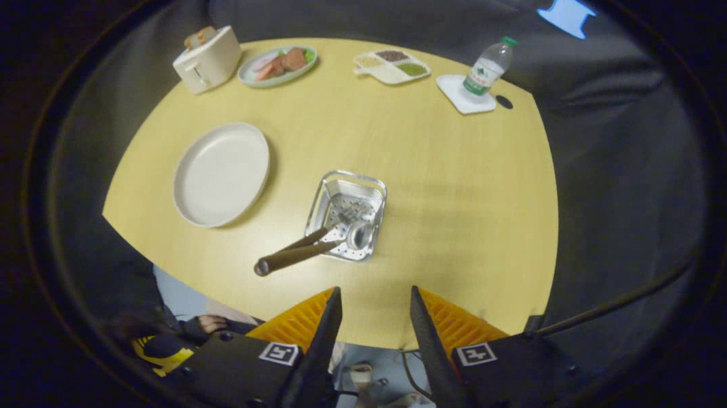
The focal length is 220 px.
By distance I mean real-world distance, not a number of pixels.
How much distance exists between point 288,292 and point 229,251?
0.404 ft

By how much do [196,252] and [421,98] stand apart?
55.7 cm

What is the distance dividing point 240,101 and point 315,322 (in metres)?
0.525

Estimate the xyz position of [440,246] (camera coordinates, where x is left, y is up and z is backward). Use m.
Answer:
(-0.119, -0.077, -0.328)

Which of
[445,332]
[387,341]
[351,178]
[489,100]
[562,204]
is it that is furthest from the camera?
[489,100]

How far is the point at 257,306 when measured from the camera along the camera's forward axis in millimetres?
287

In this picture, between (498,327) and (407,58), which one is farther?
(407,58)

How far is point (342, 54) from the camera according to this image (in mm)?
465

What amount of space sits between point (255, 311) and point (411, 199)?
327 mm

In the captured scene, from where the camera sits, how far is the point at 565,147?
0.475 metres

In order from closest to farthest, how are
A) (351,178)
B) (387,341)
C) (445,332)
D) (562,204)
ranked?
1. (445,332)
2. (351,178)
3. (387,341)
4. (562,204)

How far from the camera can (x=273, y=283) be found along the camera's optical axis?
0.984ft

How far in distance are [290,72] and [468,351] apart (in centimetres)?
60.1

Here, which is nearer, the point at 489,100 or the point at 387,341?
the point at 387,341

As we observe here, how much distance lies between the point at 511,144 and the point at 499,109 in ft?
0.383

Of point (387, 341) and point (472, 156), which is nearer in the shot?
point (387, 341)

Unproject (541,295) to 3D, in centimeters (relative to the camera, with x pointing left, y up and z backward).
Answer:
(-34.8, -21.0, -30.0)

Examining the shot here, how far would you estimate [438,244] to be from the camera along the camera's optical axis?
1.079 ft

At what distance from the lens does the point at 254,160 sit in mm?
343

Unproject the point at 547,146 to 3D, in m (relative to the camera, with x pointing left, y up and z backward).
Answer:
(-0.442, 0.168, -0.392)

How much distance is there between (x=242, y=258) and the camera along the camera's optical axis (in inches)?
12.11

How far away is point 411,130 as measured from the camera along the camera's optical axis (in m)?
0.387

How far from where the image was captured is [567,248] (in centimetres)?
32.0
